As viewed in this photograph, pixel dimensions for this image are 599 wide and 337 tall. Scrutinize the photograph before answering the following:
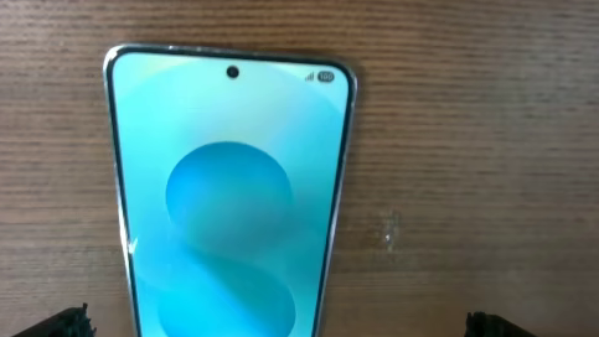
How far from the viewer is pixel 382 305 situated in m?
0.167

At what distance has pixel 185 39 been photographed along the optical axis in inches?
4.69

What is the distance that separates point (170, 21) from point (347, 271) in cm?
10.9

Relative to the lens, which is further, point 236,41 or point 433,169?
point 433,169

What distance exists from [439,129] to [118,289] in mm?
133

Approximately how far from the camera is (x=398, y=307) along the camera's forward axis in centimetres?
16.8

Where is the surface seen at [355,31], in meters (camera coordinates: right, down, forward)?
(0.017, -0.041, 0.124)

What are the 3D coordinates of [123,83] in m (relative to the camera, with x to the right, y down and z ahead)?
(-0.050, -0.024, 0.114)

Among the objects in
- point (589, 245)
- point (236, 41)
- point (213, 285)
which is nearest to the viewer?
point (236, 41)

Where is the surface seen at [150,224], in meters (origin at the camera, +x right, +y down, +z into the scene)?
(-0.050, 0.019, 0.132)

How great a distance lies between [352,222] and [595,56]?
9.7cm

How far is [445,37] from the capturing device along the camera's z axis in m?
0.127

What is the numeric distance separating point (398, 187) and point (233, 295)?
0.237 ft

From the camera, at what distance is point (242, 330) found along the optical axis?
0.504ft

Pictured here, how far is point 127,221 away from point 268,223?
47 millimetres

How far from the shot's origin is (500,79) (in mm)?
135

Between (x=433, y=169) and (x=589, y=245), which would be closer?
(x=433, y=169)

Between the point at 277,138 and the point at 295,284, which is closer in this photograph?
the point at 277,138

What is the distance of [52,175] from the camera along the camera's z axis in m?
0.131

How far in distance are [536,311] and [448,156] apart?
9.3 cm

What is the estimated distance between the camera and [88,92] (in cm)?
12.2

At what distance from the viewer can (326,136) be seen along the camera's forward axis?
0.415 feet

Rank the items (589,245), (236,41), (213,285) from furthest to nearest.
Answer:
(589,245) > (213,285) > (236,41)
